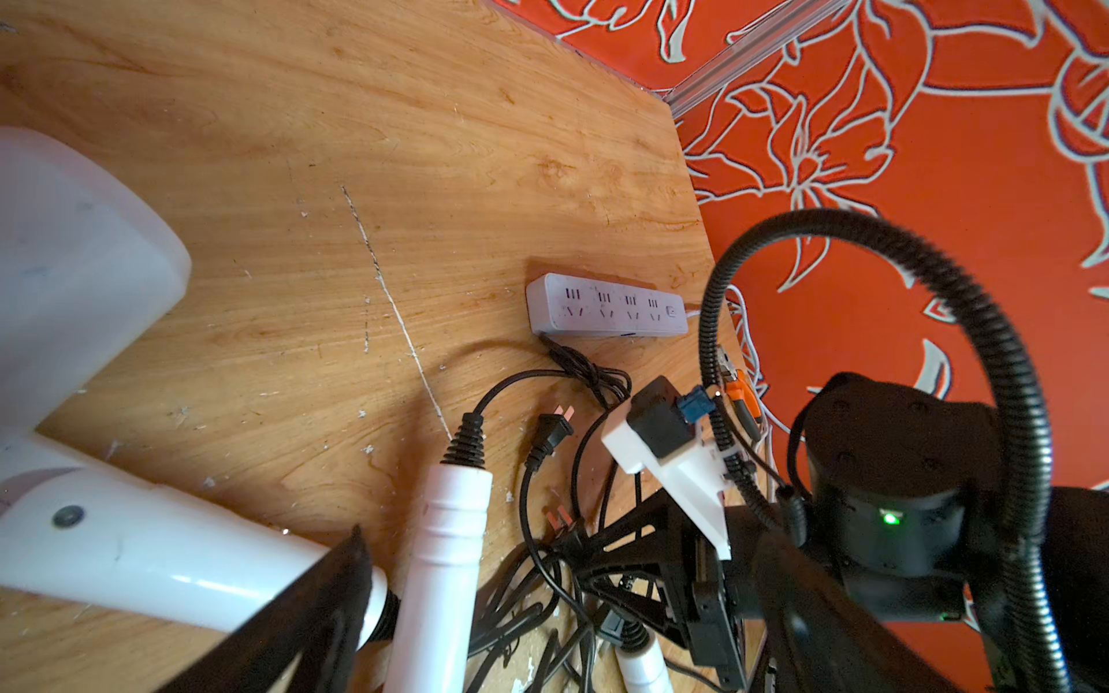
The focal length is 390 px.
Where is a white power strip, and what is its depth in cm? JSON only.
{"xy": [572, 304], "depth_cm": 32.0}
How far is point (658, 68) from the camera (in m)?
0.611
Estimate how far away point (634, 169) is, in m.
0.514
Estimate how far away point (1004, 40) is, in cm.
46.6
